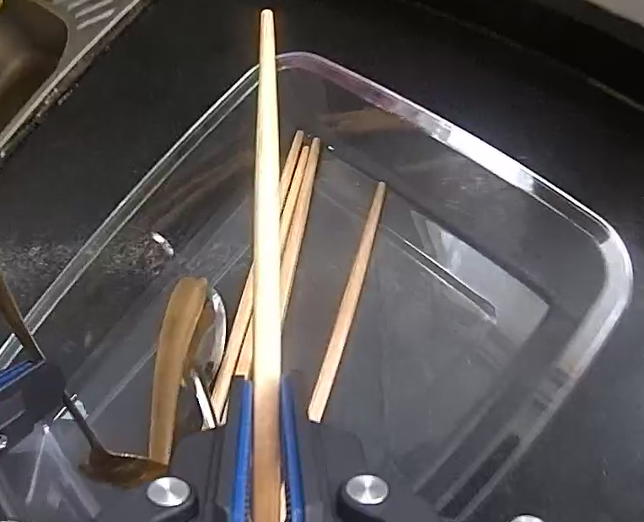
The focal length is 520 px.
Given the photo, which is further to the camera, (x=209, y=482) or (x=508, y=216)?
(x=508, y=216)

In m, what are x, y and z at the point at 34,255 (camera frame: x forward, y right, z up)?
(0.310, -0.193, 0.004)

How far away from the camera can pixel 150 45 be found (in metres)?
0.362

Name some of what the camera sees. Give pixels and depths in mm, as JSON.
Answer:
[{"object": "wooden spoon", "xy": [176, 354], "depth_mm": 235}]

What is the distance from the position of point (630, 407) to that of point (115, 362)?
255 mm

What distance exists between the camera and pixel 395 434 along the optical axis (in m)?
0.213

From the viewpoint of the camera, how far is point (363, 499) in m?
0.078

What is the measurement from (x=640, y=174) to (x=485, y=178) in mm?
97

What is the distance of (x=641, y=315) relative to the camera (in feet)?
0.669

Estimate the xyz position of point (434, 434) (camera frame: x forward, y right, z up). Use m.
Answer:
(0.209, 0.049, -0.074)

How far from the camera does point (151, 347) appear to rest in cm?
25.6

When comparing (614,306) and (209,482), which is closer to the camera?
(209,482)

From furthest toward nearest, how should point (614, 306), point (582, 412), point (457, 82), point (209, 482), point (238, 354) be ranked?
point (457, 82), point (238, 354), point (582, 412), point (614, 306), point (209, 482)

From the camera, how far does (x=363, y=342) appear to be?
23.2 centimetres

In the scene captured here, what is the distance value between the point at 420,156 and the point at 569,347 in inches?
4.31

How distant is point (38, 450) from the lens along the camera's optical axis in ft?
0.811

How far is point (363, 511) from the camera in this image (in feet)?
0.248

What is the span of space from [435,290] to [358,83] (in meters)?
0.103
